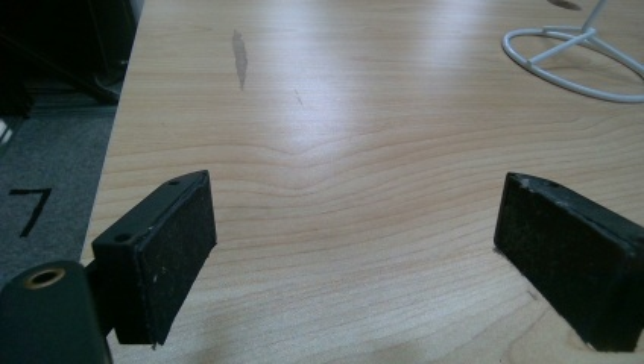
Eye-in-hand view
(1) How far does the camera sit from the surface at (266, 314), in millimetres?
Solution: Its depth is about 117 mm.
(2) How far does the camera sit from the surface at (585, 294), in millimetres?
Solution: Its depth is about 71 mm.
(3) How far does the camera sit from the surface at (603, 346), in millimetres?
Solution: Its depth is about 68 mm.
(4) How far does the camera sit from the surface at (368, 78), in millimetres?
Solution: Its depth is about 245 mm.
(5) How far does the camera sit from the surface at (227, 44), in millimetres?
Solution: Its depth is about 254 mm.
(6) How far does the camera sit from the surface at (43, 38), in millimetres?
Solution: Its depth is about 1264 mm.
